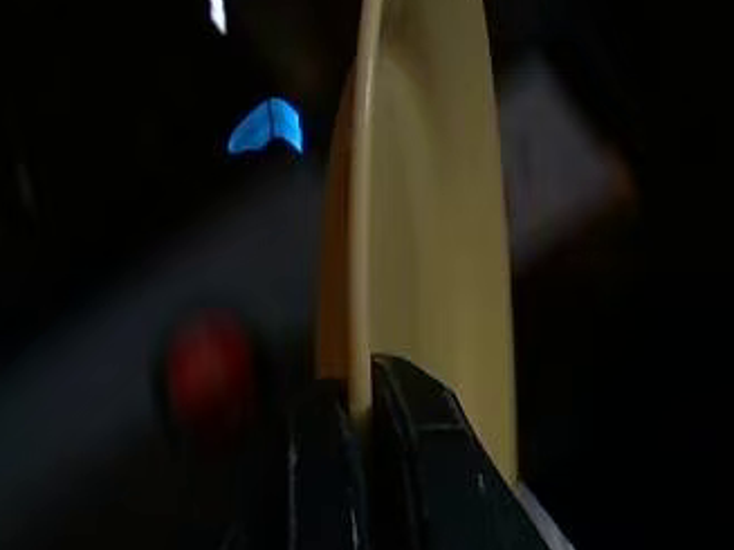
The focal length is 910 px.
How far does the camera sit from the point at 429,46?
0.718 feet

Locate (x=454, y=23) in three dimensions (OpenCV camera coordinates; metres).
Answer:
(0.021, -0.061, 0.222)

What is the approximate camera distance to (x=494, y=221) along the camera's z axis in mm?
247

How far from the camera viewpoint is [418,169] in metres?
0.220

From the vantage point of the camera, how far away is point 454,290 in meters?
0.239

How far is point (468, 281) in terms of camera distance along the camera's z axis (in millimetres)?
244

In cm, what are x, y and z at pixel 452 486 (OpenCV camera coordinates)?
(0.7, 1.9, 8.1)

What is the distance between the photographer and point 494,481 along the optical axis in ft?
0.273

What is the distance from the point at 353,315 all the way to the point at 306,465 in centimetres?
2.6

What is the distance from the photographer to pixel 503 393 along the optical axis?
0.831ft

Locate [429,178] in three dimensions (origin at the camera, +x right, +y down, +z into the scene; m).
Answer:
(0.015, -0.024, 0.228)

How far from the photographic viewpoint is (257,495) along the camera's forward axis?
0.278 ft

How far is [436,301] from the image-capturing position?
230 mm
